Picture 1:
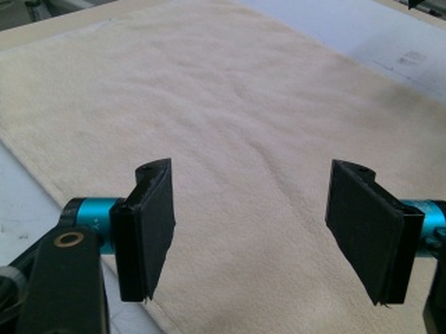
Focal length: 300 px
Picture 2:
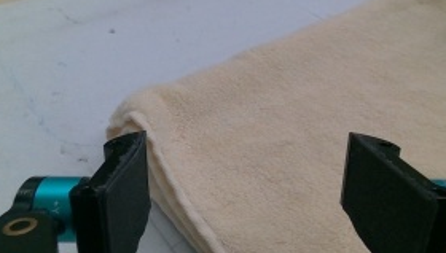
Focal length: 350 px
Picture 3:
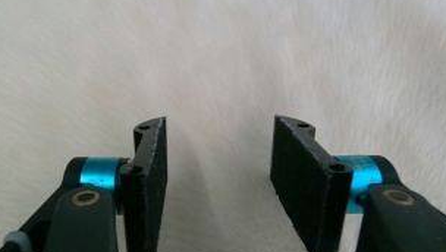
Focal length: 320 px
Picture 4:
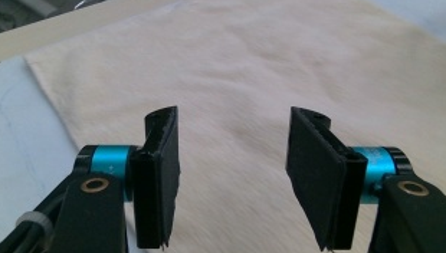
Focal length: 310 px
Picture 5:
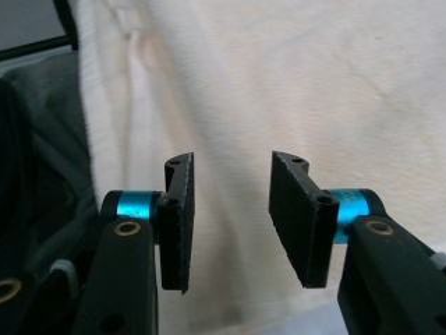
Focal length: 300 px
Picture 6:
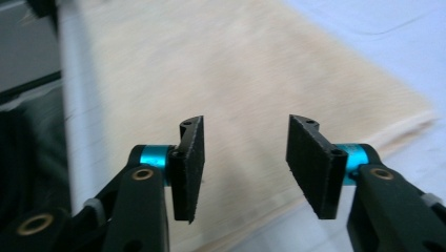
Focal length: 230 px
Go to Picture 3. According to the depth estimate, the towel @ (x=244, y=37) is 16.6 centimeters from the camera.
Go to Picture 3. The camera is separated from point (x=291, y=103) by 15.3 centimeters.
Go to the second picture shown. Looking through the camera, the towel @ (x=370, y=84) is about 24.7 centimeters away.
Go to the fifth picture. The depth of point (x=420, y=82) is 20.1 centimeters.
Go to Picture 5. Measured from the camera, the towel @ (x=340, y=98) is 19.4 centimeters away.
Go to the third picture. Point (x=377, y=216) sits 6.5 centimeters from the camera.
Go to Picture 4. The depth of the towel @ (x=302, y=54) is 30.2 centimeters.
